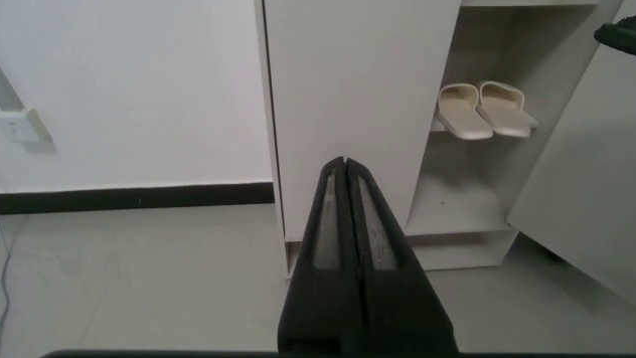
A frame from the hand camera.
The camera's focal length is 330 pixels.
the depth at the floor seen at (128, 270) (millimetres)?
The depth is 767 millimetres.
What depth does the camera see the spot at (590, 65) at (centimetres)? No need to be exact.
Around 48 centimetres.
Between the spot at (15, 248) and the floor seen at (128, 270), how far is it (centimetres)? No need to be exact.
I'd say 31 centimetres.
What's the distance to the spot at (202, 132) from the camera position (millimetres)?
791 millimetres, roughly.
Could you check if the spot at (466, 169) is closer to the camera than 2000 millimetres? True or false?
true
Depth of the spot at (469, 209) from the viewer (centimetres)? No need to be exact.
Close to 73 centimetres.
